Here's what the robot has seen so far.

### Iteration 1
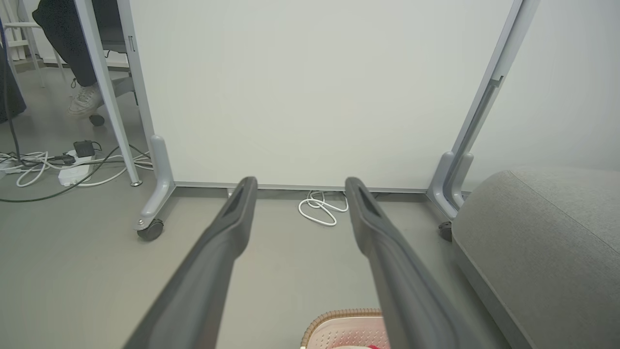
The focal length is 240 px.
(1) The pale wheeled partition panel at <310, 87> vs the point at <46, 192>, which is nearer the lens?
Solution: The pale wheeled partition panel at <310, 87>.
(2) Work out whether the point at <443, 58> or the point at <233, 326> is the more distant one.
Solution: The point at <443, 58>.

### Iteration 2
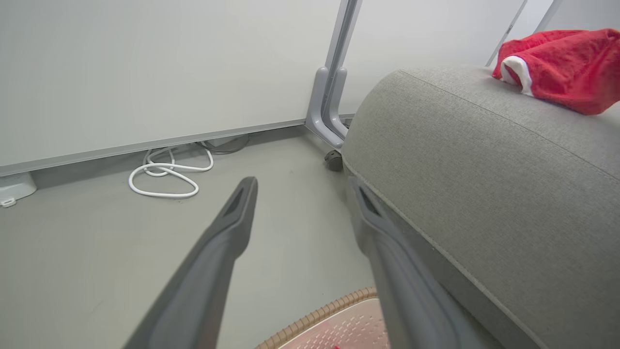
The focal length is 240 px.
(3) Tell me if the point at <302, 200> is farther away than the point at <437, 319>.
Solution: Yes.
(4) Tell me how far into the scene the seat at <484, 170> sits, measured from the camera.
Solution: About 31.1 cm.
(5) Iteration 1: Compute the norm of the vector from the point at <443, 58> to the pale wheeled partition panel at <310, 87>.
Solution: About 37.9 cm.

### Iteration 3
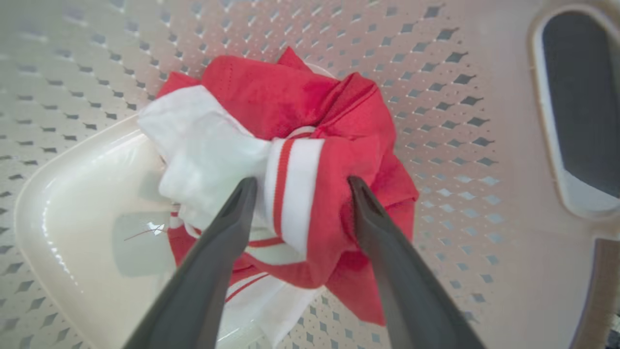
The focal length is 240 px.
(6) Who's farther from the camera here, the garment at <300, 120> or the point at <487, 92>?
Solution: The garment at <300, 120>.
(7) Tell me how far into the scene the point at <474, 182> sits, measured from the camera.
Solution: About 14.5 cm.

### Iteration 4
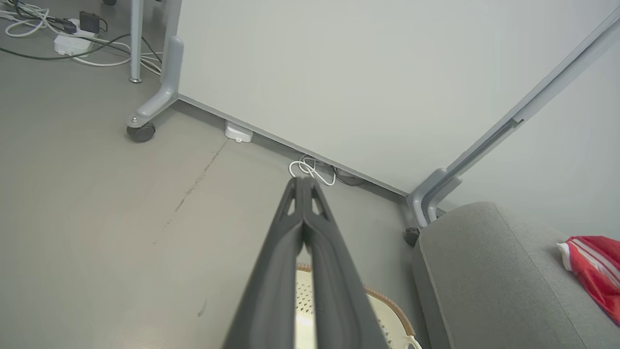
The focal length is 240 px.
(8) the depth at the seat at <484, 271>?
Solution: About 48.4 cm.
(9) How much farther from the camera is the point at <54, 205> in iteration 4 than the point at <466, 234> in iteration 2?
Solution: 9.9 cm.
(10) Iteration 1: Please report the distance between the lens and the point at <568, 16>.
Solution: About 59.8 cm.
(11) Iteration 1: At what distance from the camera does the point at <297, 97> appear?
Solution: About 67.2 cm.
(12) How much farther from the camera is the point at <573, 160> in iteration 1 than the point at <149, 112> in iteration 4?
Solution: 23.6 cm.
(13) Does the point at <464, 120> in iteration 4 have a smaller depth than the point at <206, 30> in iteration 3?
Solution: No.
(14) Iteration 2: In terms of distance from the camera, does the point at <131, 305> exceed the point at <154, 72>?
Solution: No.
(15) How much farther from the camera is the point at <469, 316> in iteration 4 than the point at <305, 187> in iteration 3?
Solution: 37.6 cm.
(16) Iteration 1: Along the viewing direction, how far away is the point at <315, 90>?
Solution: About 66.6 cm.
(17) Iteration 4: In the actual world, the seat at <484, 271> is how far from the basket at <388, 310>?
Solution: About 22.5 cm.
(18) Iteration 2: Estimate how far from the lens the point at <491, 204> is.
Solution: About 31.0 cm.
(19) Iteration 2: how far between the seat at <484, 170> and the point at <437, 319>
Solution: About 33.3 cm.
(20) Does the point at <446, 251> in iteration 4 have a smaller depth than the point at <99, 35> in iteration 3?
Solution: No.
